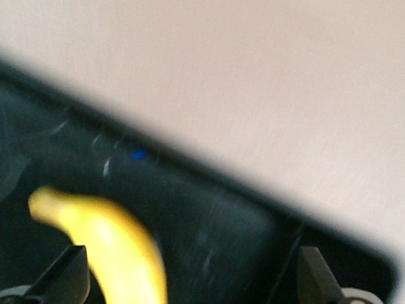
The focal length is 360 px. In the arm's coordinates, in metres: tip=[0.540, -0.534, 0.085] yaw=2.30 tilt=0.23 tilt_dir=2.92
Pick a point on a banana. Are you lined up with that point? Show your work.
Banana: pixel (125, 265)
Where the gripper would land: (177, 228)
Error right in the image ≈ -0.035 m
Error up in the image ≈ -0.018 m
Image right, in the arm's axes = (cos(yaw), sin(yaw)) = (cos(2.30), sin(2.30)) = (-0.666, 0.746)
Image up, in the arm's axes = (-sin(yaw), cos(yaw)) = (-0.746, -0.666)
Move = error right × image right + error up × image up = -0.035 × (-0.666, 0.746) + (-0.018) × (-0.746, -0.666) = (0.037, -0.014) m
New position = tip + move = (0.540, -0.534) + (0.037, -0.014) = (0.577, -0.548) m
Length of the move = √(0.037² + (-0.014)²) = 0.040 m
Lined up (within 0.02 m)? 0.040 ≥ 0.02, so no
